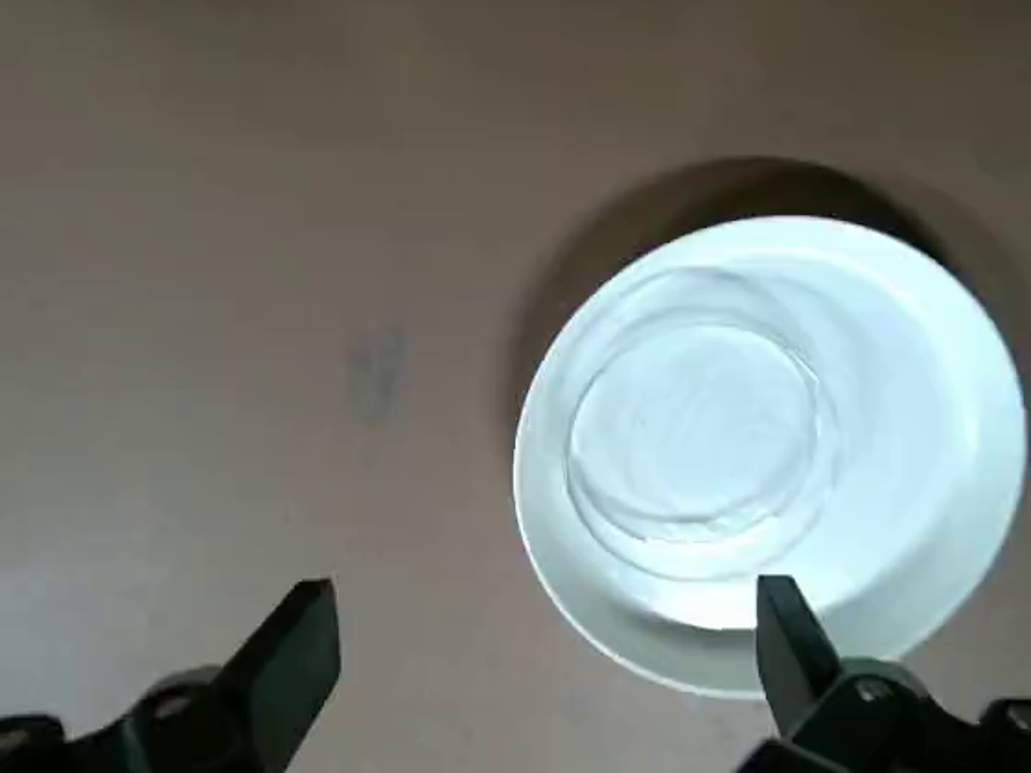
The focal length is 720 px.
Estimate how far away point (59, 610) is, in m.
0.282
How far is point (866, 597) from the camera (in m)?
0.287
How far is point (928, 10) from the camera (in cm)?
24.2
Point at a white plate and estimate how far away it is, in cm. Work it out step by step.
Pixel: (783, 396)
Endpoints: (520, 523), (1018, 381)
Size in pixels = √((1018 - 520)² + (523 - 381)²) = 518 px
Actual size ≈ 18.5 cm
Depth = focal length · actual size / size in pixels = 720 · 18.5 / 518 = 25.7 cm
